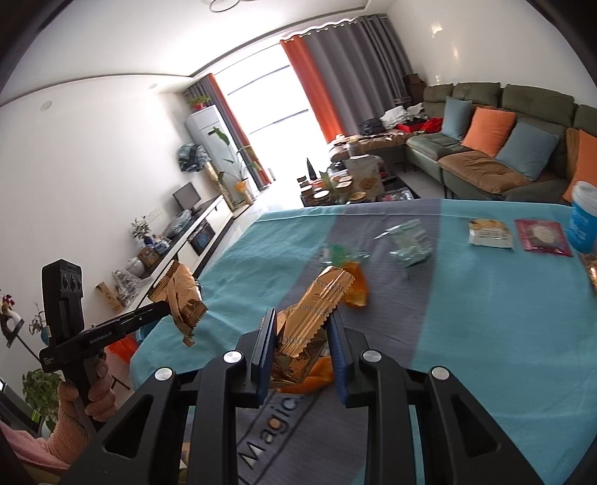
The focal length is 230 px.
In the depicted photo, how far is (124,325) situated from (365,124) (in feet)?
10.349

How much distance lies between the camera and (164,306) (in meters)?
0.233

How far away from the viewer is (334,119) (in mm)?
3075

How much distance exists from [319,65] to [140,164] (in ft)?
9.473

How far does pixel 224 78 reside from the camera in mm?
2837

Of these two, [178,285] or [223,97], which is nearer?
[178,285]

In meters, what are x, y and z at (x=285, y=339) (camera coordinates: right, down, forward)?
(-0.007, 0.037, 0.098)

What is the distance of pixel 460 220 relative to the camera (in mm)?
247

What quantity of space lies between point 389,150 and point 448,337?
2.331m

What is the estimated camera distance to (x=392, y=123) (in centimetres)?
229.5

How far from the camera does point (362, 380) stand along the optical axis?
0.068m

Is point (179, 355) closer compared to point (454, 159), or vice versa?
point (179, 355)

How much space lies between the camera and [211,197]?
3132 millimetres

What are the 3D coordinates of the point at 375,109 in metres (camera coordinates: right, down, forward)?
(1.174, -2.321, 2.885)

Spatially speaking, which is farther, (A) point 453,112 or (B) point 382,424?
(A) point 453,112

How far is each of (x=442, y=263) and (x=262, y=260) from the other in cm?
25.4

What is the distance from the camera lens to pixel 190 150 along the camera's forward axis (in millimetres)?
2726
